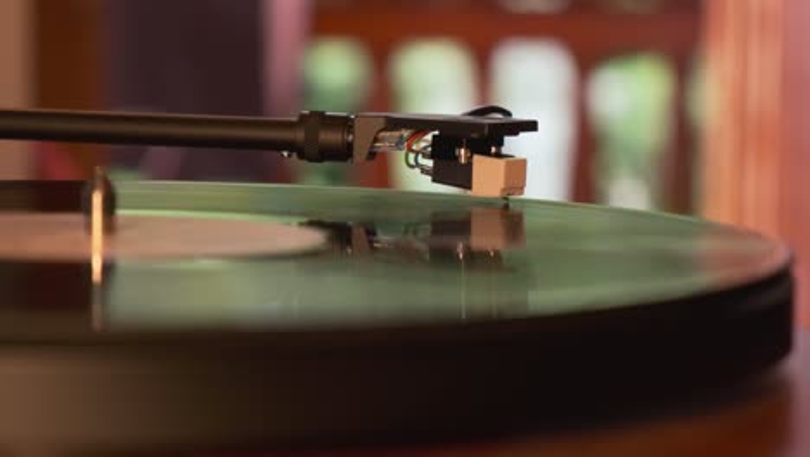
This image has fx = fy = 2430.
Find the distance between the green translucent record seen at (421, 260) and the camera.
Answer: roughly 55.0 centimetres
